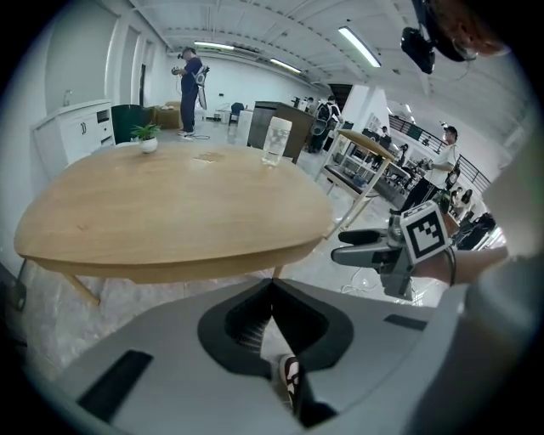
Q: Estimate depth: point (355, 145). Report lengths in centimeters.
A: 311.6
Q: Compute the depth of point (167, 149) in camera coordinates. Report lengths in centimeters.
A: 33.0
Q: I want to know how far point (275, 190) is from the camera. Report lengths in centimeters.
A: 29.8
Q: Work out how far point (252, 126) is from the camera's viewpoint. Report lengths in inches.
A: 64.0
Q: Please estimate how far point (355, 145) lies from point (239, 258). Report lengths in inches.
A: 176.0
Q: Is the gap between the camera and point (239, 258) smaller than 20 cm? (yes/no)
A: Yes.
